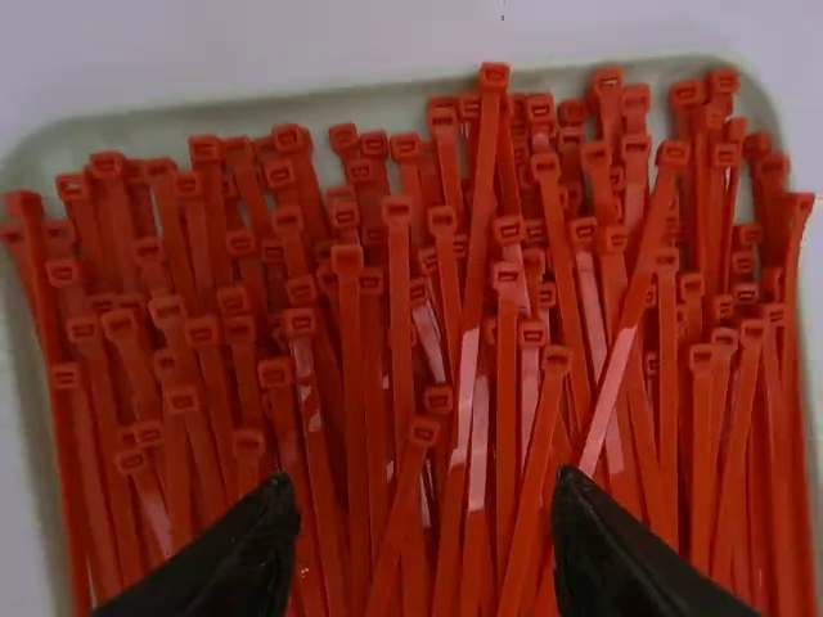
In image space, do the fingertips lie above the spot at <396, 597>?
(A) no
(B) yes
B
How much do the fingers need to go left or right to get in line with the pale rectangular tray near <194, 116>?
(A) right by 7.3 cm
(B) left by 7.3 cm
B
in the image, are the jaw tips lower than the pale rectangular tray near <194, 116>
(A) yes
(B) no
A
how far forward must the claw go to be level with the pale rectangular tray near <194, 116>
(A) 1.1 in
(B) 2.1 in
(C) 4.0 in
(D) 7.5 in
C
